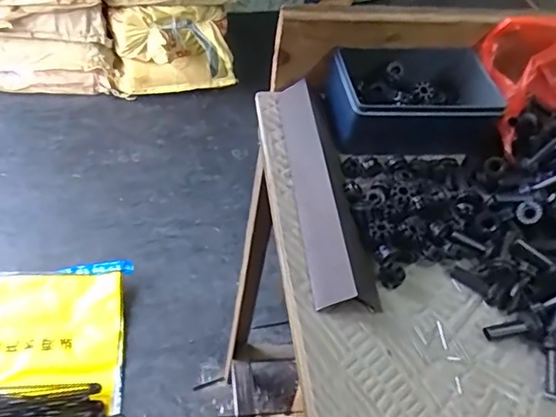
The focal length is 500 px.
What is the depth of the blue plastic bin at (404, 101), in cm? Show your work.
Endpoints: (325, 99), (504, 100)
Physical size ≈ 17.8 cm
Apparent size = √((504 - 325)² + (100 - 99)²) = 179 px
Depth = focal length × physical size / apparent size = 500 × 17.8 / 179 = 49.7 cm
